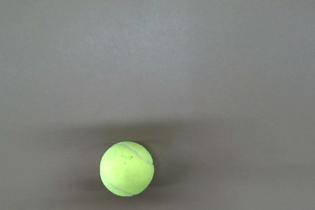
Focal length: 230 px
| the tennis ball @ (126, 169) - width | 0.06 m |
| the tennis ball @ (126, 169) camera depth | 0.26 m |
